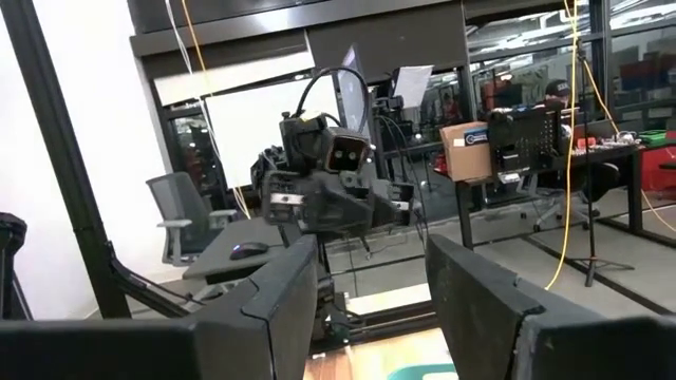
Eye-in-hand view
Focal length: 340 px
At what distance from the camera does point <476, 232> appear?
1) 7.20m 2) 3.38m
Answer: 2) 3.38m
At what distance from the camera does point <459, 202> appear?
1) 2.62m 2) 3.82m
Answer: 1) 2.62m
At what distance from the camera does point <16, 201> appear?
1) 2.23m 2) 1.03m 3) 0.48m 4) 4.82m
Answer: 1) 2.23m
